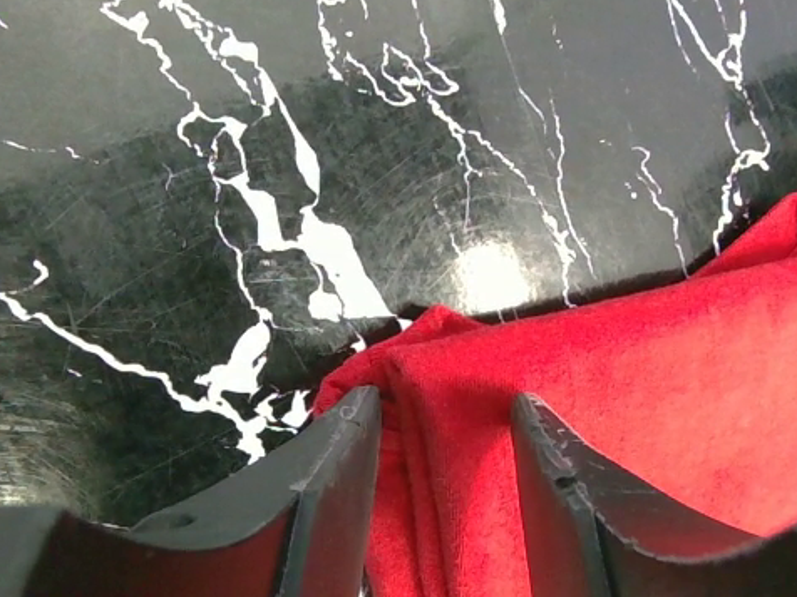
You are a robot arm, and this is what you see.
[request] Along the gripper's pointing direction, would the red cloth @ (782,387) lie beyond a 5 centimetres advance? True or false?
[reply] false
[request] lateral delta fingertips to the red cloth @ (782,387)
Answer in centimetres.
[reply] About 10.1 centimetres right.
